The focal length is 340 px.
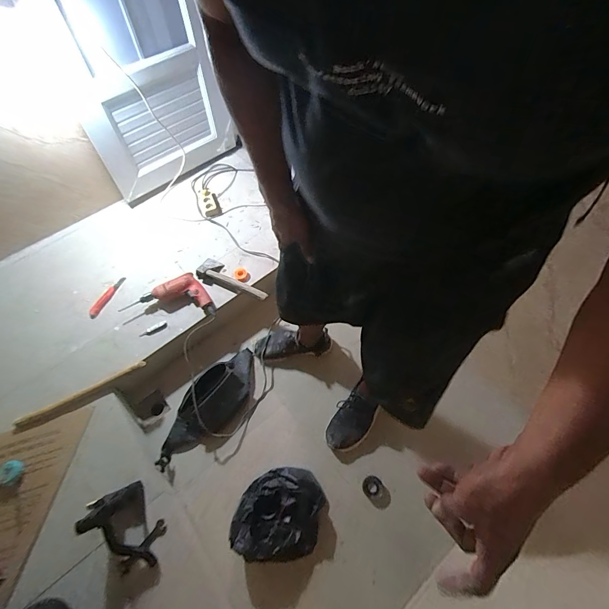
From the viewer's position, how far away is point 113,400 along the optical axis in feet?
3.591

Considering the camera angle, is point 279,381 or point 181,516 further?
point 279,381

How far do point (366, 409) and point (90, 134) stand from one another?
1.551 m

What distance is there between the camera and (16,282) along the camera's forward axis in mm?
1339

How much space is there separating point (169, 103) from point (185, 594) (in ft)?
5.549

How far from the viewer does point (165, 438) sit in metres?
1.116

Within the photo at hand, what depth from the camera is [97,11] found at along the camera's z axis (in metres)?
1.033

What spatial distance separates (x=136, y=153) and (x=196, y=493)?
4.377 feet

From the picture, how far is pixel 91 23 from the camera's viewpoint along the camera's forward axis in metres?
1.031

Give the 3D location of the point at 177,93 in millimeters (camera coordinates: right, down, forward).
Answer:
(-544, -902, 1383)

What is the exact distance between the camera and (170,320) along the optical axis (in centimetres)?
123.4

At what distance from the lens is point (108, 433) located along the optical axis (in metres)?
1.076

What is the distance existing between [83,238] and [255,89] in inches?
57.44

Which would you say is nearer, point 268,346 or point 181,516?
point 181,516

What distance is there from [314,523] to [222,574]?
0.915ft

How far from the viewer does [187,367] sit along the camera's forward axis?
4.172 ft

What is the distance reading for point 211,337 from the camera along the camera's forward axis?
4.080 ft

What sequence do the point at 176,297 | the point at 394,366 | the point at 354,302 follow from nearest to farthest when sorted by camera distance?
the point at 354,302 → the point at 394,366 → the point at 176,297

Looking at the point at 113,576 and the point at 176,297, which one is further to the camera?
the point at 176,297

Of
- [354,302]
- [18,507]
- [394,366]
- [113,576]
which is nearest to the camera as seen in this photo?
[354,302]

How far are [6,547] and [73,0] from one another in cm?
159.8

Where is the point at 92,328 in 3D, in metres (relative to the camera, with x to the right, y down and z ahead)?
(-0.784, 0.089, 1.223)

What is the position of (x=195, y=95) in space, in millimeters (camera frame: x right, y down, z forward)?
(-488, -938, 1456)
